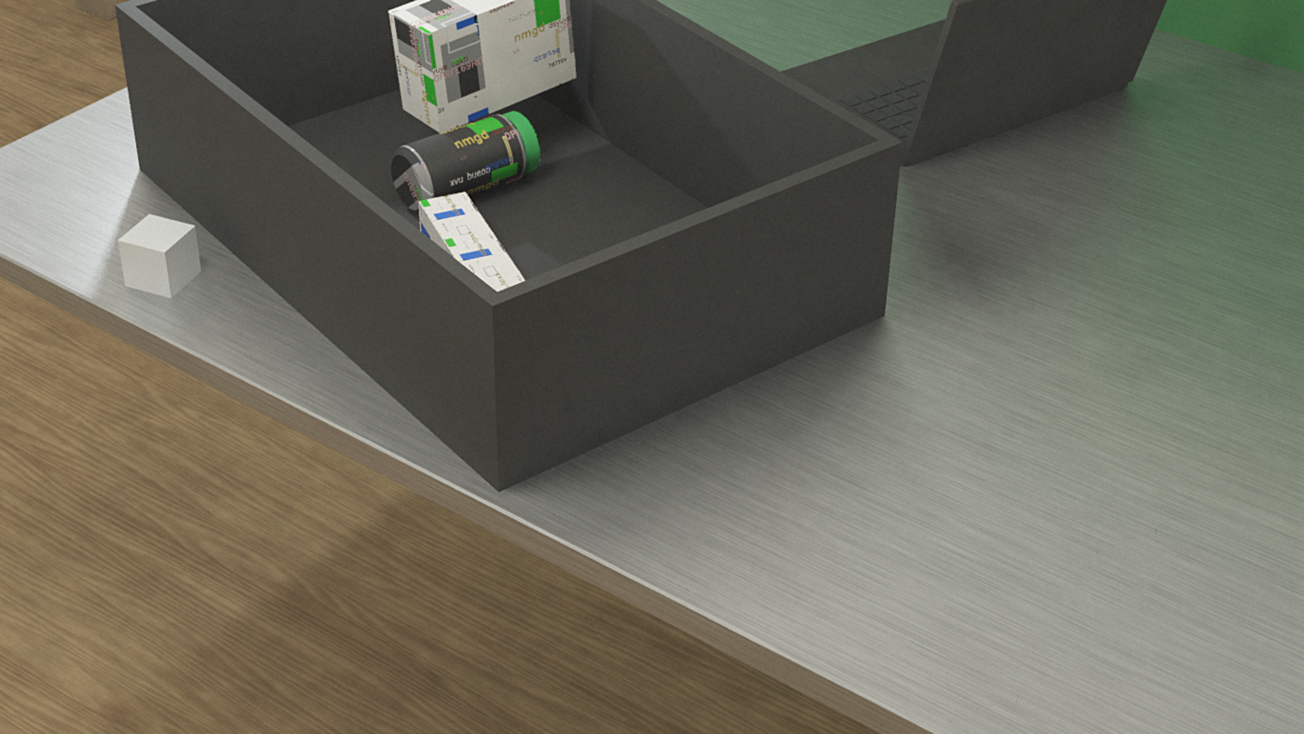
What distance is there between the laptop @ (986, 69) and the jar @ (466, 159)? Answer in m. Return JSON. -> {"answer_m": 0.50}
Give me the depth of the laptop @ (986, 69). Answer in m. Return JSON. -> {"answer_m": 1.91}
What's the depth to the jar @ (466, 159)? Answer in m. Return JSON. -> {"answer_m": 1.84}
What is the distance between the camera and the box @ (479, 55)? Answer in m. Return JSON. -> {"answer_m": 1.84}
